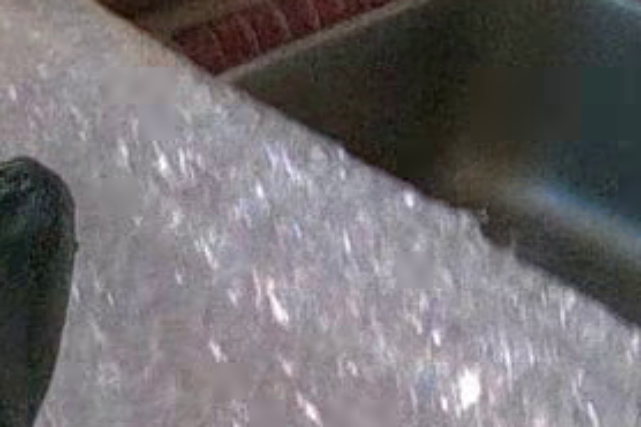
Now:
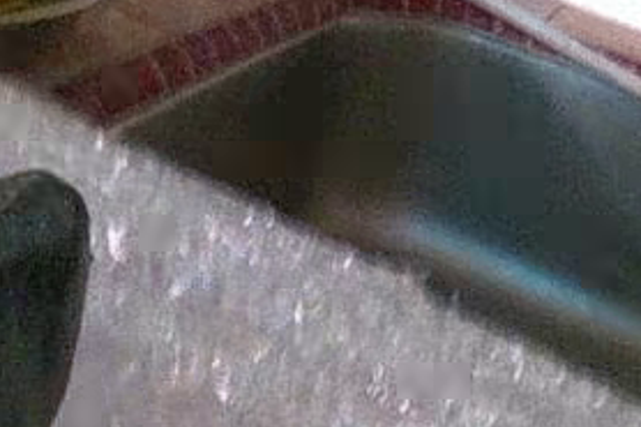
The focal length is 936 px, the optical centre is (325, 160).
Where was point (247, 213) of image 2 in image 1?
[315, 145]
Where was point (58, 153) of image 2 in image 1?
[153, 84]
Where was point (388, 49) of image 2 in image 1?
[529, 9]
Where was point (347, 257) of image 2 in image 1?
[406, 193]
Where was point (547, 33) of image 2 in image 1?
out of view
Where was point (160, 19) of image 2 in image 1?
out of view
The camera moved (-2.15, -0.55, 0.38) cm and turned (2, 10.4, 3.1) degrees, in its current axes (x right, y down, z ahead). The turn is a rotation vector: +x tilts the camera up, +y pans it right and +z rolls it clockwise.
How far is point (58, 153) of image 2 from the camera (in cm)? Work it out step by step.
Match in image 1: (153, 84)
Lens distortion: small
With the camera's turn undone = (153, 84) rotated by (-2, -10.4, -3.1) degrees = (-33, 128)
Shift in x = -33 − 58 = -91 px
Pixels from centre = -33 − 325 = -358 px
Depth = (focal length × move right − pixels from centre × move ahead) ÷ shift = (936 × (-2.15) − (-358) × 0.38) ÷ (-91) = (-2012.4 − (-136.04)) ÷ (-91) = -1876.36 ÷ (-91) = 20.6 cm
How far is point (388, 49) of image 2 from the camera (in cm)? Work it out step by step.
Match in image 1: (529, 9)
Lens distortion: small
With the camera's turn undone = (529, 9) rotated by (-2, -10.4, -3.1) degrees = (348, 39)
Shift in x = 348 − 388 = -40 px
Pixels from centre = 348 − 325 = 23 px
Depth = (focal length × move right − pixels from centre × move ahead) ÷ shift = (936 × (-2.15) − 23 × 0.38) ÷ (-40) = (-2012.4 − 8.74) ÷ (-40) = -2021.14 ÷ (-40) = 50.5 cm
